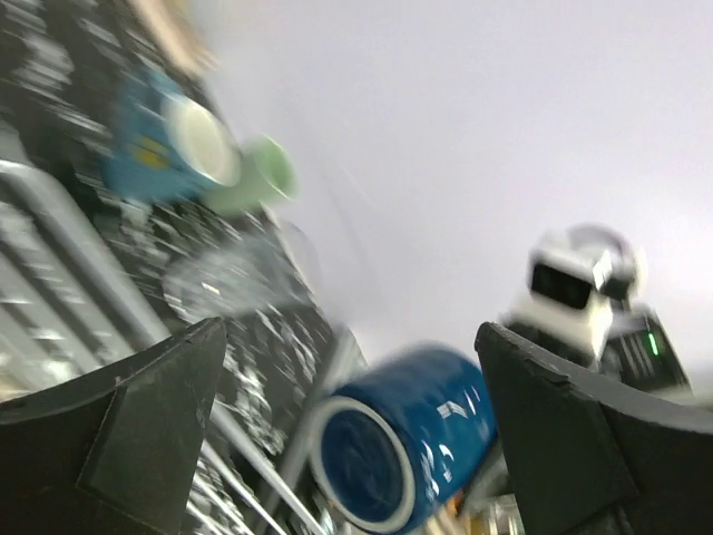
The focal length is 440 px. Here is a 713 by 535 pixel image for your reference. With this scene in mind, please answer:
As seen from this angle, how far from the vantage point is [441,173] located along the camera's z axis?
70.8 cm

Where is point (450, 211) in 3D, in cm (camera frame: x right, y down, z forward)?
(15.6, -10.2, 73.3)

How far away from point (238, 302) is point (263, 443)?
0.642 ft

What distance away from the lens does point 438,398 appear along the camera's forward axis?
23.3 centimetres

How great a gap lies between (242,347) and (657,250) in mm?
659

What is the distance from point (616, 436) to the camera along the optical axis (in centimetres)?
7.2

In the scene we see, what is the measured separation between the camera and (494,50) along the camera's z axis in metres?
0.62

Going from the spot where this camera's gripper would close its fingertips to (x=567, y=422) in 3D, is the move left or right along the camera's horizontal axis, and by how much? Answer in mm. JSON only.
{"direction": "right", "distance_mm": 45}

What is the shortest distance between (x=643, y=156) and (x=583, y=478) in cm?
70.4

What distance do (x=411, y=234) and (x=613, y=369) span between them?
1.572ft

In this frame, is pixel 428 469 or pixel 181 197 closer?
pixel 428 469

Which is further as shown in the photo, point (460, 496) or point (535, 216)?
point (535, 216)

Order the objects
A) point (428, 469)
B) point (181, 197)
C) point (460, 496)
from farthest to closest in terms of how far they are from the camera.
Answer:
1. point (181, 197)
2. point (460, 496)
3. point (428, 469)

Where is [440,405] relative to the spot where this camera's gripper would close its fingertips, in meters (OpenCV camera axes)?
(0.046, 0.051, 0.081)

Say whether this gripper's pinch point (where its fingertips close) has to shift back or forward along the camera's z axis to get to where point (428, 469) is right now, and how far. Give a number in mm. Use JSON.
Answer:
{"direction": "forward", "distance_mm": 55}

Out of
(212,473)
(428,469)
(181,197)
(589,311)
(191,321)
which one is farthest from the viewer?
(181,197)

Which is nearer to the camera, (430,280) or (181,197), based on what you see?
(181,197)

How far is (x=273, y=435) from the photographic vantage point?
552 millimetres

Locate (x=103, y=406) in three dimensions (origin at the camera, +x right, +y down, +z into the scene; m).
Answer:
(-0.045, 0.024, 0.076)

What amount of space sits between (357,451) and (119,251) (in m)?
0.32

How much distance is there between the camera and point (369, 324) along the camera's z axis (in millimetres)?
869

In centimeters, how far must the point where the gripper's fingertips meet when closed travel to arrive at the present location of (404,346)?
74.4

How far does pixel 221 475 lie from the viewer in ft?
1.48

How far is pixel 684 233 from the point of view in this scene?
26.55 inches

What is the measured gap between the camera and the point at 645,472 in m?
0.07

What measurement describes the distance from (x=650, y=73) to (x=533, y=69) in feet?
0.50

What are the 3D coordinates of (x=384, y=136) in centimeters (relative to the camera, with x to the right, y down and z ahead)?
(4.3, -21.8, 70.0)
